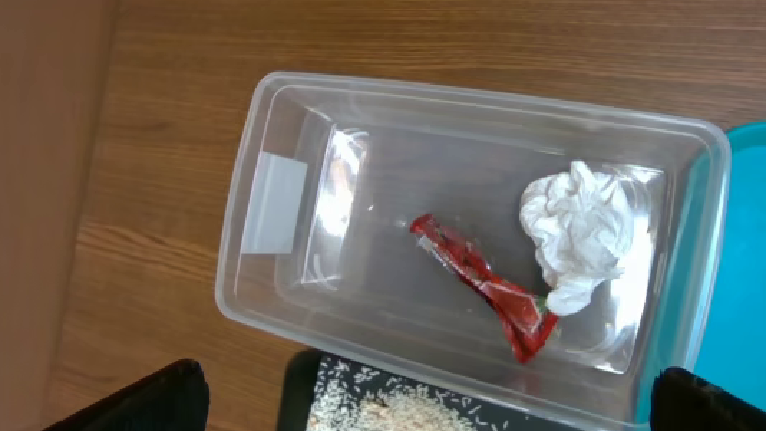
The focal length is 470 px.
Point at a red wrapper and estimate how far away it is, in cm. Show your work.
Pixel: (527, 321)
Endpoints: (434, 217), (543, 344)
Size in the image = √((543 − 434)² + (344 − 217)²) = 167 px
Actual size ≈ 12.9 cm
Depth = focal length × actual size / size in the image = 470 × 12.9 / 167 = 36.3 cm
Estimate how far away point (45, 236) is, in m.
0.509
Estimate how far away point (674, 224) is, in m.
0.338
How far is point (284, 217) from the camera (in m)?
0.401
